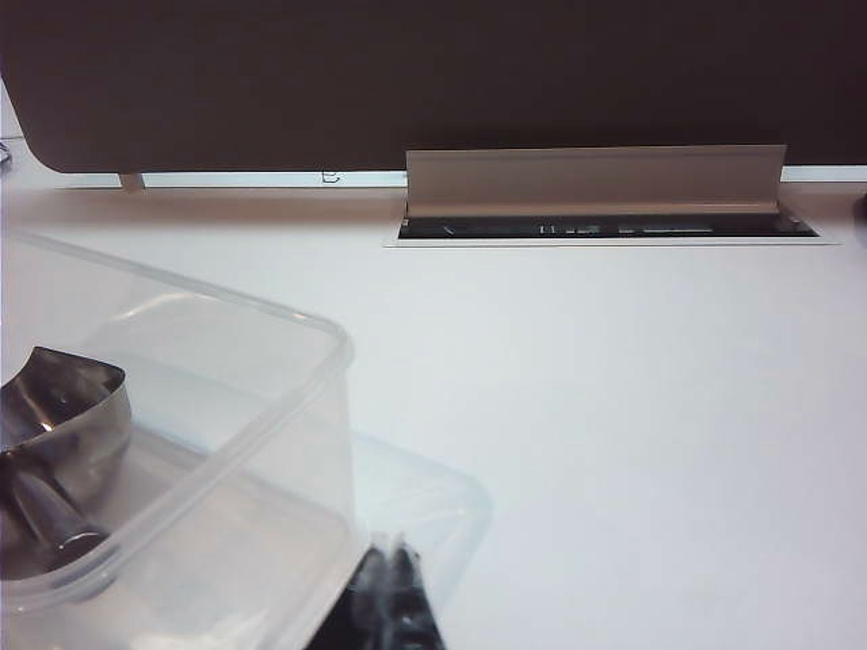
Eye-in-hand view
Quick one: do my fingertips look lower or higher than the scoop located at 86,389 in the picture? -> Lower.
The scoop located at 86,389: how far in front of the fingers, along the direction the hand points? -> 186 millimetres.
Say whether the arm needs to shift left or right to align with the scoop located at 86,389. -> Left.
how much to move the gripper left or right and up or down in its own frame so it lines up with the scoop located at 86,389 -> Left 167 millimetres, down 71 millimetres.
